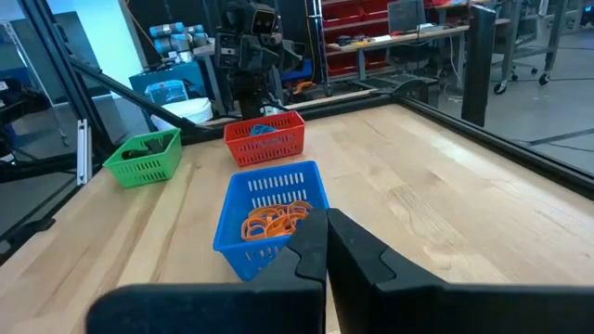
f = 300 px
Query: Robot gripper fingers open to 0.059 m: is the red basket at 263,147 too wide to fit between them? True or false?
Result: true
Query: Direction check: does moving the blue basket at 279,185 to the green basket at 147,170 mean going left or right in the image?
Result: left
Query: Camera-relative depth: does the red basket at 263,147 move closer or farther to get to the black strip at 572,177?
Result: closer
Query: Where the black strip at 572,177 currently is, that's where the green basket at 147,170 should go; what's the move in the camera's left/right, up/down and forward/back directions? Report lengths in m.
Result: 0.600 m right, then 0.009 m down, then 0.194 m back
Query: In the wrist camera image, does the black strip need to be moved right or left to be at the red basket at 263,147?
Result: left
